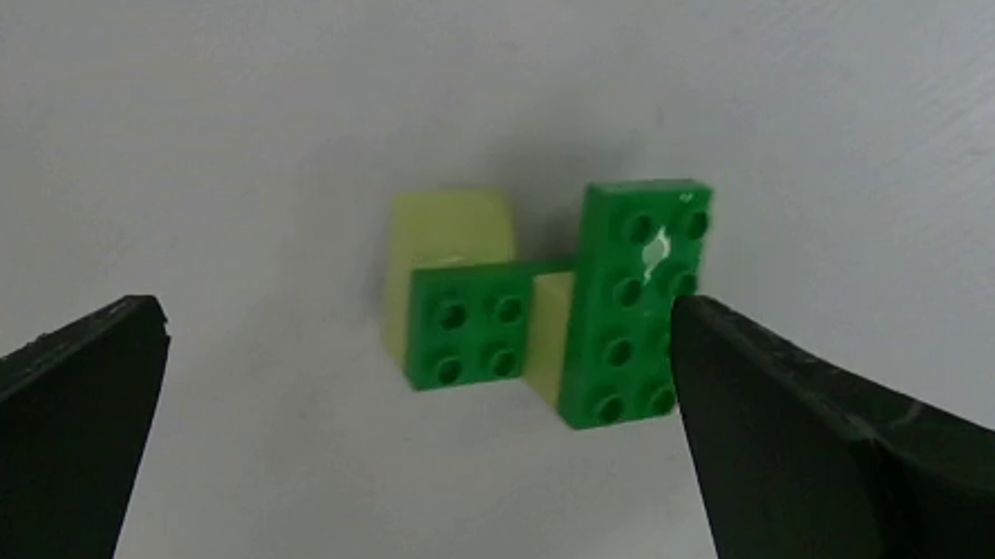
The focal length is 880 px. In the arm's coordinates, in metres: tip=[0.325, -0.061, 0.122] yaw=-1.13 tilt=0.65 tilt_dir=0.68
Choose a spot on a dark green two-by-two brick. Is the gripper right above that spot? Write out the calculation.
Dark green two-by-two brick: pixel (472, 327)
Where the gripper would land: (490, 177)
Error right in the picture ≈ -0.001 m
Error up in the picture ≈ -0.034 m
Picture right, in the arm's axes = (cos(yaw), sin(yaw)) = (cos(-1.13), sin(-1.13)) = (0.427, -0.904)
Picture up, in the arm's axes = (-sin(yaw), cos(yaw)) = (0.904, 0.427)
Move = error right × picture right + error up × picture up = -0.001 × (0.427, -0.904) + (-0.034) × (0.904, 0.427) = (-0.031, -0.014) m
New position = tip + move = (0.325, -0.061) + (-0.031, -0.014) = (0.294, -0.075) m
Length of the move = √((-0.031)² + (-0.014)²) = 0.034 m
Lined up (within 0.02 m)? 0.034 ≥ 0.02, so no
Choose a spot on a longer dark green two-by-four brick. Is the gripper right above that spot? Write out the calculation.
Longer dark green two-by-four brick: pixel (640, 307)
Where the gripper would land: (490, 177)
Error right in the picture ≈ 0.042 m
Error up in the picture ≈ -0.022 m
Picture right, in the arm's axes = (cos(yaw), sin(yaw)) = (cos(-1.13), sin(-1.13)) = (0.427, -0.904)
Picture up, in the arm's axes = (-sin(yaw), cos(yaw)) = (0.904, 0.427)
Move = error right × picture right + error up × picture up = 0.042 × (0.427, -0.904) + (-0.022) × (0.904, 0.427) = (-0.002, -0.047) m
New position = tip + move = (0.325, -0.061) + (-0.002, -0.047) = (0.323, -0.108) m
Length of the move = √((-0.002)² + (-0.047)²) = 0.047 m
Lined up (within 0.02 m)? 0.047 ≥ 0.02, so no
